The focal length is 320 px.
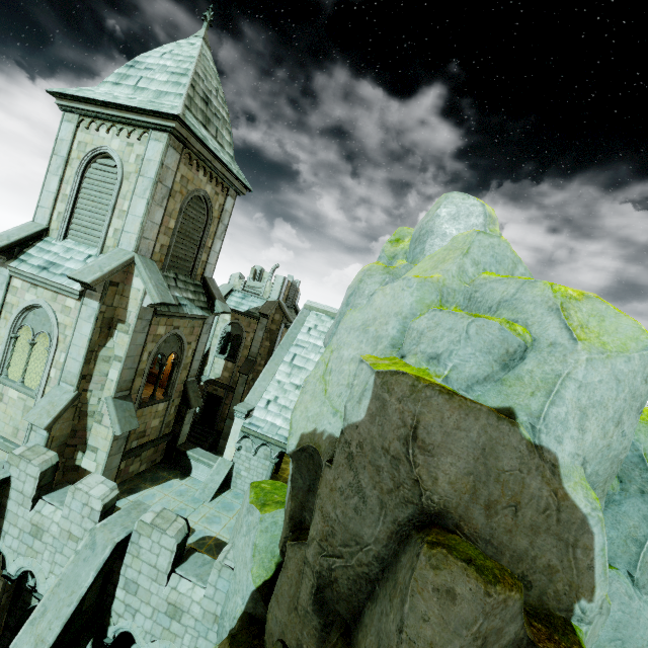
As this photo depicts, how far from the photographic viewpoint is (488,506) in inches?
156

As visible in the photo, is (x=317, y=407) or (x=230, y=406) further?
(x=230, y=406)

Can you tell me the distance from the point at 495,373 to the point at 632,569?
3615mm

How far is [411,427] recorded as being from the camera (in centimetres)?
413

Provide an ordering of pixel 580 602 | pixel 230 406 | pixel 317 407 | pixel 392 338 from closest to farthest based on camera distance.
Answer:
1. pixel 580 602
2. pixel 392 338
3. pixel 317 407
4. pixel 230 406

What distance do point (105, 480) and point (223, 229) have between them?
11.3 meters

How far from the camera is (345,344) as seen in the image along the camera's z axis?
717 centimetres

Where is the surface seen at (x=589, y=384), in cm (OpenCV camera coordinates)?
(340, 77, 414)

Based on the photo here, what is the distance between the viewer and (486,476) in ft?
13.2

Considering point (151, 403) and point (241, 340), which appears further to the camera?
point (241, 340)

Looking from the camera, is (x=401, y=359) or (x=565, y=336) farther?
(x=401, y=359)

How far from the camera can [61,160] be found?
1234 centimetres

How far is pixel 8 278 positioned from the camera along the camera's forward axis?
11.7 m

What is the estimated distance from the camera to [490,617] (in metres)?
3.16

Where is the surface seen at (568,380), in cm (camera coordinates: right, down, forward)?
(314, 72, 416)

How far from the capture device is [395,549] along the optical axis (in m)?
4.24

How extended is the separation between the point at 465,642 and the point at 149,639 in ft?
31.4

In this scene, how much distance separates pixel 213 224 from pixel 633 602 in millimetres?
16692

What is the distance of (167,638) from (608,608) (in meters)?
9.89

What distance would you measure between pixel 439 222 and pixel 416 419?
6985 millimetres

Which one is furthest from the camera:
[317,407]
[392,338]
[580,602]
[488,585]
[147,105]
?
[147,105]

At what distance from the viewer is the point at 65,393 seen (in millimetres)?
10875

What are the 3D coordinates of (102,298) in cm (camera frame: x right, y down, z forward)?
(-739, -86, 1082)
